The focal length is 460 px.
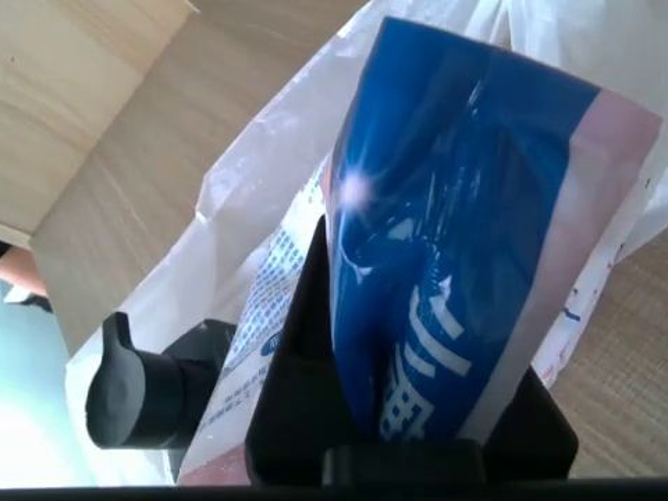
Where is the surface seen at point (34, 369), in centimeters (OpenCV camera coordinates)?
(-116.7, 46.4, 175.7)

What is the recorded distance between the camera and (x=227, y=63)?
1.423 feet

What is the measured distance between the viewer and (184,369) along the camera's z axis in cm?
15.6

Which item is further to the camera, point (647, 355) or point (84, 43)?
point (84, 43)

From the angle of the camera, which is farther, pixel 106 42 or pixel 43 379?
pixel 43 379

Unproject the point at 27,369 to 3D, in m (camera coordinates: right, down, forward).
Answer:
(-1.209, 0.470, 1.779)

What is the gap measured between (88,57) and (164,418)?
1.517ft

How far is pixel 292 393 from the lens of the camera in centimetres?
7.2

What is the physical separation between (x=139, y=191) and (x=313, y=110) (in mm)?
237

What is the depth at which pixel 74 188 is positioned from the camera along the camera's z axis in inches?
20.25

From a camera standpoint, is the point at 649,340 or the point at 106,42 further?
the point at 106,42

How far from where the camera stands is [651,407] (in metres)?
0.180

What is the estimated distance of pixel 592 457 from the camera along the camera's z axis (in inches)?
7.26

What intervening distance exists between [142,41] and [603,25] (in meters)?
0.487

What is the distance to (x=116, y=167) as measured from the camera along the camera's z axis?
478mm

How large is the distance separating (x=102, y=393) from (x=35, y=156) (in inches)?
17.58

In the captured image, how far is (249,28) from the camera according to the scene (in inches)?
17.14
